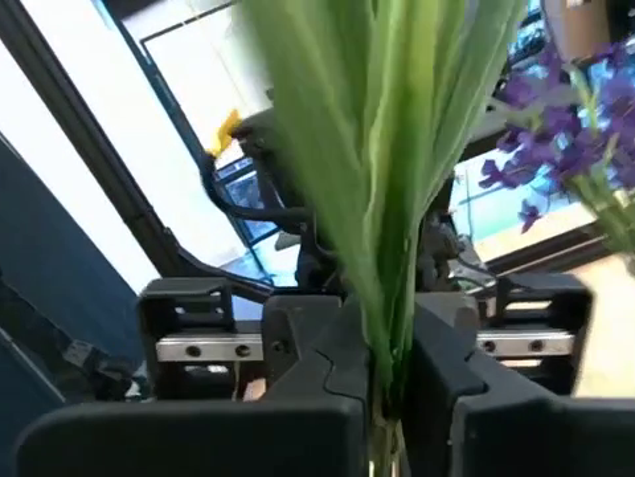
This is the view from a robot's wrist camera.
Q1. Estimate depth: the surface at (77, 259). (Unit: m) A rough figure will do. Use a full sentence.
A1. Seen from the camera, the surface at (77, 259) lies at a depth of 2.6 m.

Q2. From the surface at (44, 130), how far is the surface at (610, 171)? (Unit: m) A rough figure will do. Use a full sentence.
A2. The real-world distance between the surface at (44, 130) and the surface at (610, 171) is approximately 3.1 m.

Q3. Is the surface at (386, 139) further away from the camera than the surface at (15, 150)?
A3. no

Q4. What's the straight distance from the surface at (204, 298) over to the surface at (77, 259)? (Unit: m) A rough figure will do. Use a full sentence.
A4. The distance from the surface at (204, 298) to the surface at (77, 259) is 2.8 m.

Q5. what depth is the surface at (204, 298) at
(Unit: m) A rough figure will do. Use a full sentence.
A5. In camera coordinates, the surface at (204, 298) has a depth of 0.2 m.

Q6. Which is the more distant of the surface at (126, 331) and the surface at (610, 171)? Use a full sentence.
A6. Between the surface at (126, 331) and the surface at (610, 171), the greater distance from the camera belongs to the surface at (126, 331).

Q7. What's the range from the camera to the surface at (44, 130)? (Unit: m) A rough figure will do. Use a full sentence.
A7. Along the camera's viewing axis, the surface at (44, 130) is 2.7 m out.

